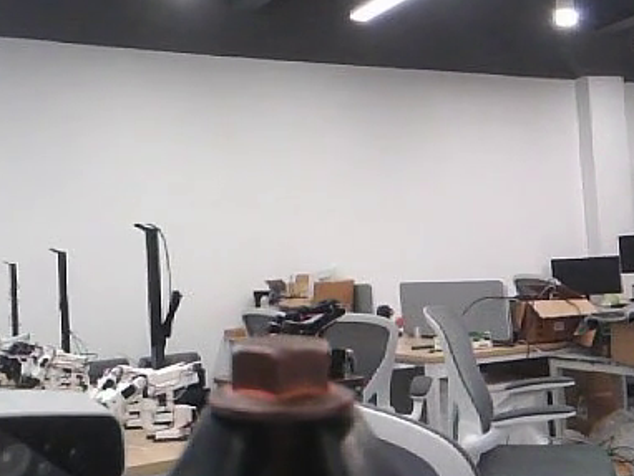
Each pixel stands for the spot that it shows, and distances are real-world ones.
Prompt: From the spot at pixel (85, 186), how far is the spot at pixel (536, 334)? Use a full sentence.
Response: In the real scene, the spot at pixel (85, 186) and the spot at pixel (536, 334) are separated by 2.684 meters, point to point.

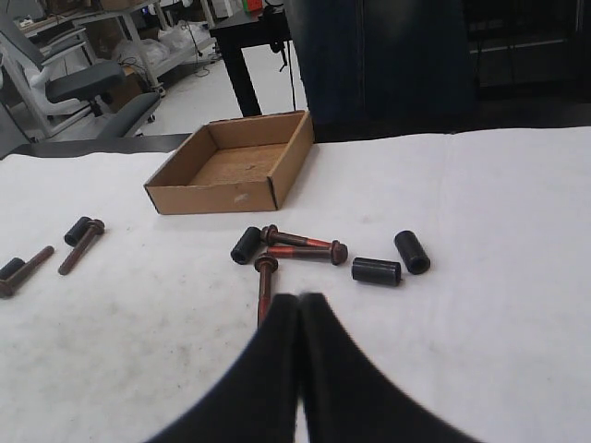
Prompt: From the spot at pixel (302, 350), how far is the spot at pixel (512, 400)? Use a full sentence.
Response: In the real scene, the spot at pixel (302, 350) and the spot at pixel (512, 400) are separated by 0.202 meters, point to point.

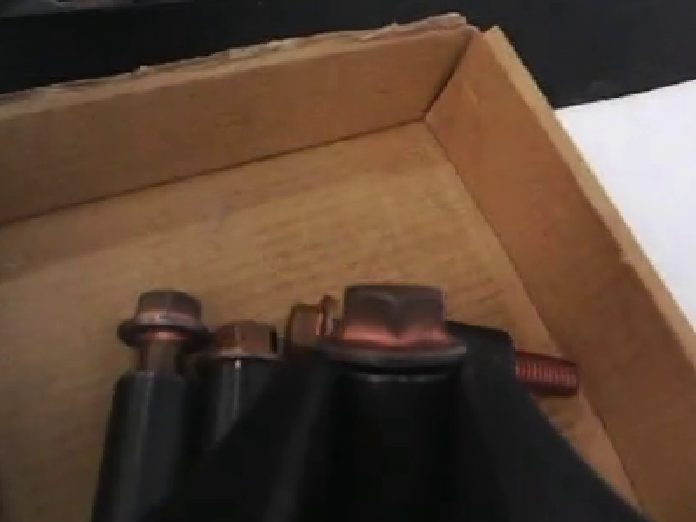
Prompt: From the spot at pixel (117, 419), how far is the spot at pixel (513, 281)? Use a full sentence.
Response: In the real scene, the spot at pixel (117, 419) and the spot at pixel (513, 281) are separated by 0.111 meters, point to point.

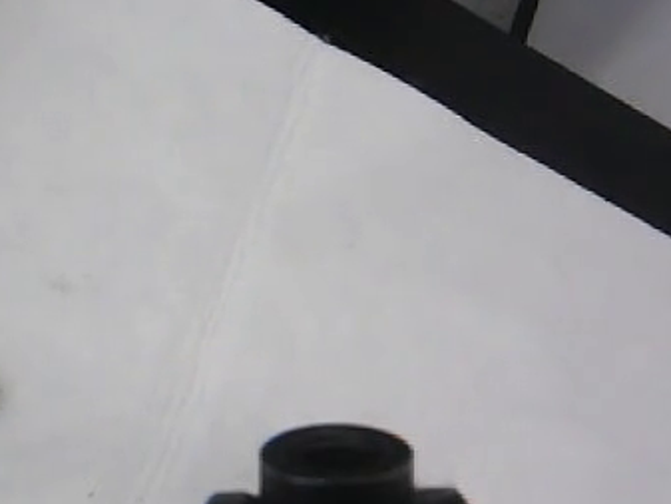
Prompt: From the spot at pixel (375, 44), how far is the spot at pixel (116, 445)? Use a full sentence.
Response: In the real scene, the spot at pixel (375, 44) and the spot at pixel (116, 445) are separated by 0.226 meters, point to point.

